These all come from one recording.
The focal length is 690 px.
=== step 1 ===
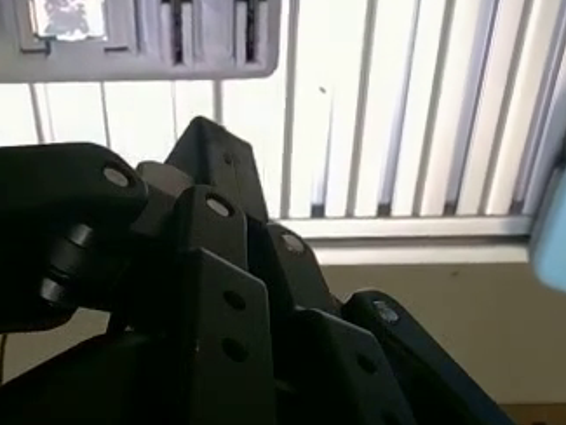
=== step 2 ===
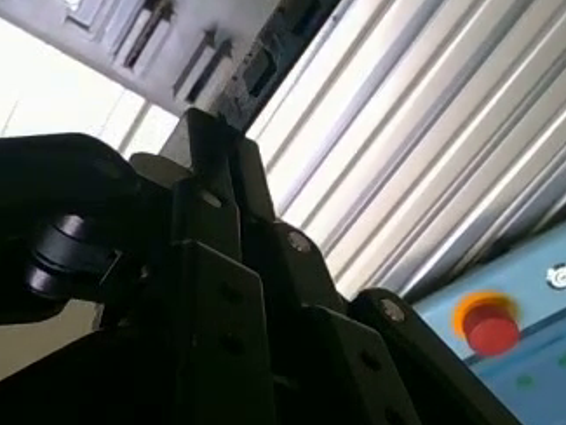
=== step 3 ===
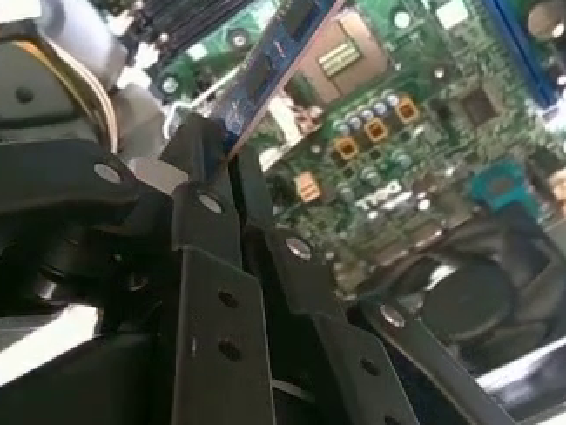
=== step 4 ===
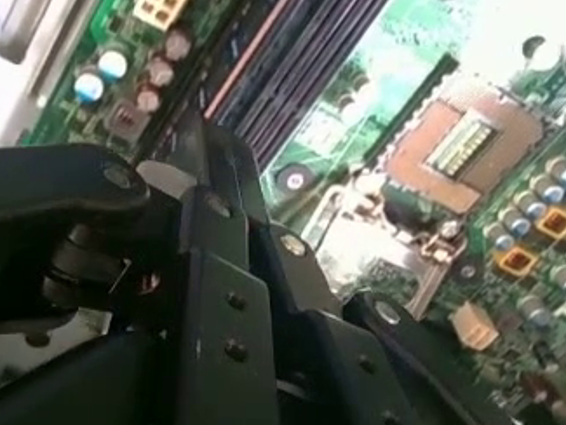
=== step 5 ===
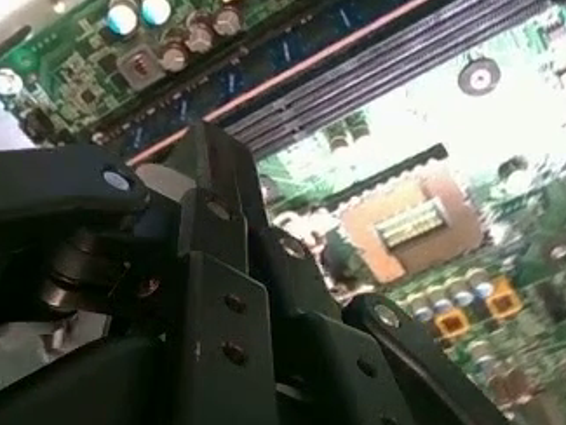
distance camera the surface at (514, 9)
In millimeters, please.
191 millimetres.
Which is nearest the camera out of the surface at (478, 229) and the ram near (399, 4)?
The ram near (399, 4).
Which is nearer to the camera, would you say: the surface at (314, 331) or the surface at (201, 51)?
The surface at (314, 331).
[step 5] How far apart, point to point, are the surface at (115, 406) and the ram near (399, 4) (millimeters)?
120 millimetres.
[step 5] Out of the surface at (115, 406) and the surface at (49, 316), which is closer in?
The surface at (115, 406).
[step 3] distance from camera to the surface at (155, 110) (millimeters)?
376 millimetres.
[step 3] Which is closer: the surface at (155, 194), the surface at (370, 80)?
The surface at (155, 194).
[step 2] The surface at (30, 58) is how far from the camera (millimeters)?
350 millimetres.
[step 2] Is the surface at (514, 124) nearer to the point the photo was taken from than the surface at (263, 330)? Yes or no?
No.
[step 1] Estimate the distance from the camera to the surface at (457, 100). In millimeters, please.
391 millimetres.
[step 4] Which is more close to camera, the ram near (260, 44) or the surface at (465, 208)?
The ram near (260, 44).
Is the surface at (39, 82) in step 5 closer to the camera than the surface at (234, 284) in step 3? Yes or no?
No.
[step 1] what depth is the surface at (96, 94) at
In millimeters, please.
366 millimetres.
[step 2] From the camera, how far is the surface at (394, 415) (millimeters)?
86 millimetres.
